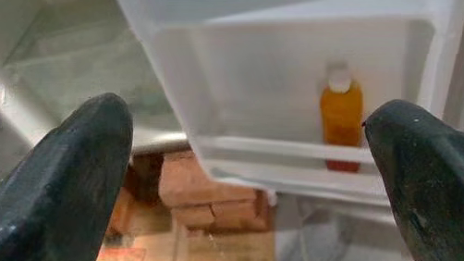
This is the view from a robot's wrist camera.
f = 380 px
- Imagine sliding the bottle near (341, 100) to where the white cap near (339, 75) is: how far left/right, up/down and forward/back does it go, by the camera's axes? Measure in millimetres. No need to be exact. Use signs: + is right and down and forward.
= -9, -33, -19
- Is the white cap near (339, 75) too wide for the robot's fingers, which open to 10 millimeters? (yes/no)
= yes
